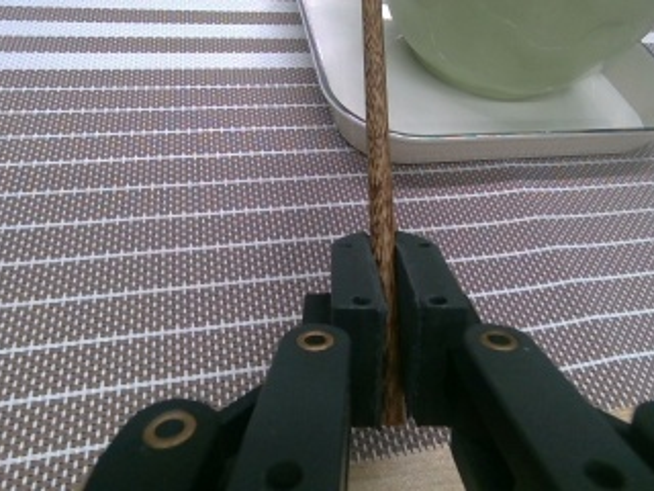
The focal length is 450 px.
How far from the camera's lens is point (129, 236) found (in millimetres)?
131

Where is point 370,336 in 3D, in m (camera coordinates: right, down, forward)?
(0.008, 0.016, 0.076)

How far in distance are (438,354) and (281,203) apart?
82mm

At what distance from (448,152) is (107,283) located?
4.50 inches

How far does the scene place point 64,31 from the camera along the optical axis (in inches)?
7.22

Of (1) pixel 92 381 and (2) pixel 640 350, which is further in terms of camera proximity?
(2) pixel 640 350

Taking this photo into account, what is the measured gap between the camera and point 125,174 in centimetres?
14.4

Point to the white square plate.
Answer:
(516, 123)

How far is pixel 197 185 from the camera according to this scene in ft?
0.47

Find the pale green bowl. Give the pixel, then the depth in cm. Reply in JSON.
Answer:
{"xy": [526, 48], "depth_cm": 15.0}

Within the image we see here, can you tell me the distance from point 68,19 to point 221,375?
6.75 inches

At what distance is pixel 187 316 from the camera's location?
118 mm

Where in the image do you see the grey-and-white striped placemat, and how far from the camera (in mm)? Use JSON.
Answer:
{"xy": [107, 205], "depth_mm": 136}

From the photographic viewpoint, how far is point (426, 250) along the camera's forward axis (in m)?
0.10

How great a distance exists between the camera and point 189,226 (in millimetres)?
135

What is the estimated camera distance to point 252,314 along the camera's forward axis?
12.1 centimetres

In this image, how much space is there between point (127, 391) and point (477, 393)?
8.2cm

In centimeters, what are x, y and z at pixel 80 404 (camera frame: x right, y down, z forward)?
(-5.7, 3.7, 10.4)

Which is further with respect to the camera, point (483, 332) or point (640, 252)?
point (640, 252)

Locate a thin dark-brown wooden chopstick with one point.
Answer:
(375, 131)

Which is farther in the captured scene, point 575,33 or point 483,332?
point 575,33
